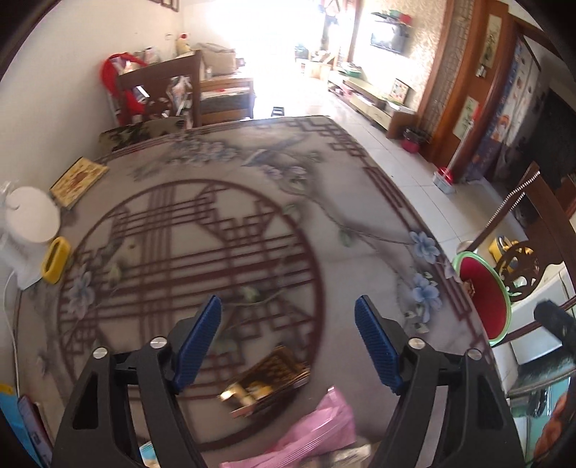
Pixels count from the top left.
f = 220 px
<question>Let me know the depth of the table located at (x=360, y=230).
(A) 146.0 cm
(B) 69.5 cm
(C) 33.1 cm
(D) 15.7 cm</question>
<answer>C</answer>
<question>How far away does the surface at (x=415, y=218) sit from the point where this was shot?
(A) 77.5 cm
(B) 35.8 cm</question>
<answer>B</answer>
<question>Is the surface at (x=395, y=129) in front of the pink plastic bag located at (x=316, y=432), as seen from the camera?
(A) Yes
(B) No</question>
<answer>B</answer>
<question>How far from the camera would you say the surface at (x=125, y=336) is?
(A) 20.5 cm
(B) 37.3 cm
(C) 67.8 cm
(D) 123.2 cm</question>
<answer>A</answer>
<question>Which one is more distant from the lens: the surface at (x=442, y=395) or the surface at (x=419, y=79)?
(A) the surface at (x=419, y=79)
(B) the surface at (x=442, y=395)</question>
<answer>A</answer>
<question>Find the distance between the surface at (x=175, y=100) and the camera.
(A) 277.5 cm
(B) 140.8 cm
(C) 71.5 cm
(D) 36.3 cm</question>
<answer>C</answer>
